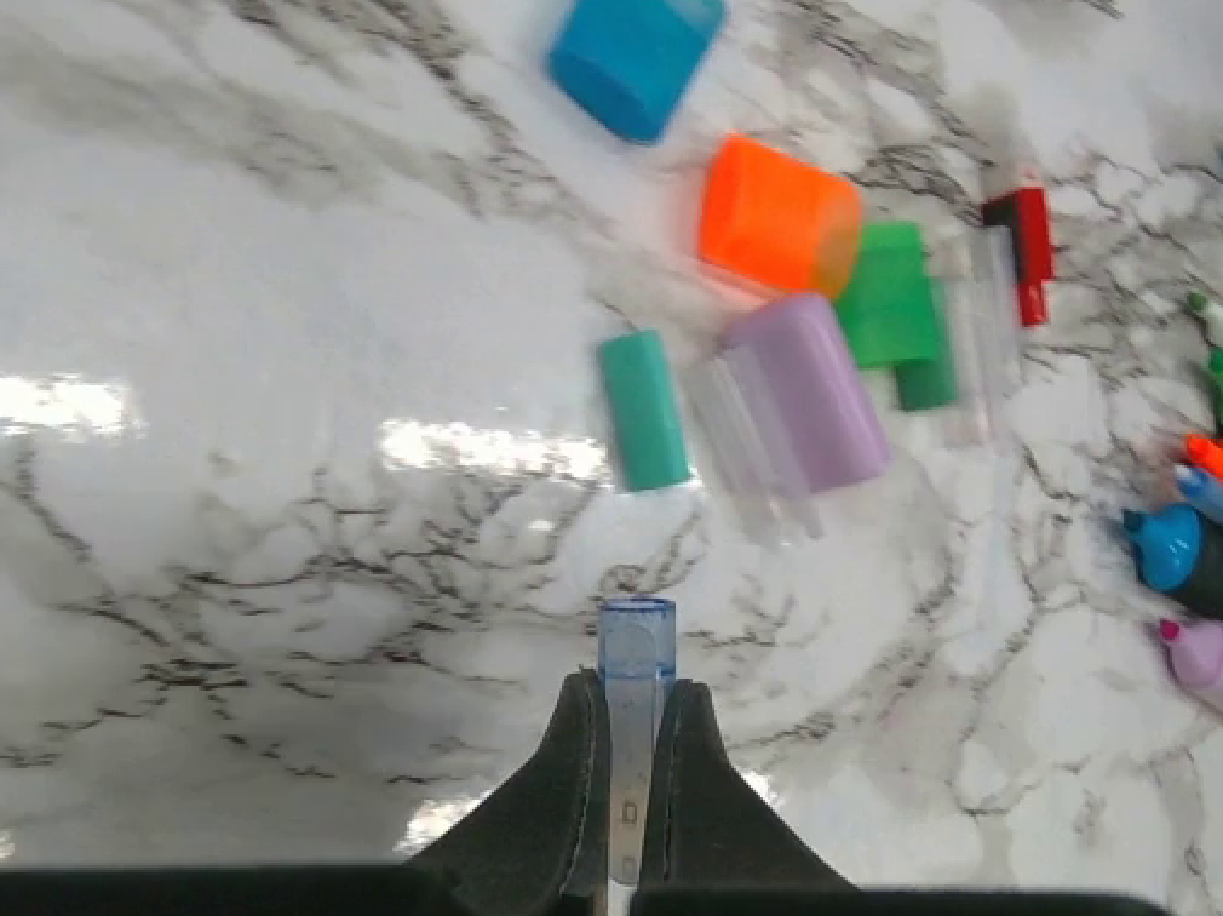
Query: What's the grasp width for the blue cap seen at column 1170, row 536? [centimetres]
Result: 1.8 cm
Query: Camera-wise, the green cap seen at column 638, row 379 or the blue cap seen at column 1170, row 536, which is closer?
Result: The green cap
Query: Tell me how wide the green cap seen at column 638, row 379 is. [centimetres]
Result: 1.2 cm
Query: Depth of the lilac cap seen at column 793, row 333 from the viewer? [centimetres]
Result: 18.8 cm
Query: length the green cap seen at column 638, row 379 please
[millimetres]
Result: 29 mm
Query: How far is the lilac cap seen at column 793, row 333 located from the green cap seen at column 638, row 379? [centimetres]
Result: 3.3 cm
